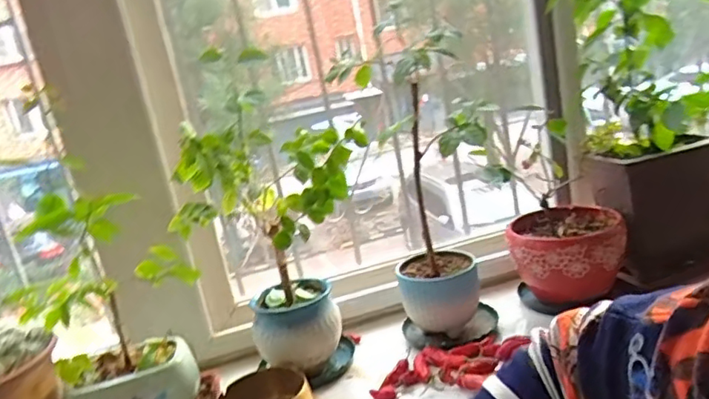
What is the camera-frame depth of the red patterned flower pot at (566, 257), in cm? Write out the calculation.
Opposite edges: (505, 239), (627, 239)
Physical size parallel to the image plane ≈ 22.0 cm
Size in the image = 627 − 505 = 122 px
Focal length ≈ 570 px
Distance = focal length × physical size / size in the image = 570 × 22.0 / 122 = 102.8 cm
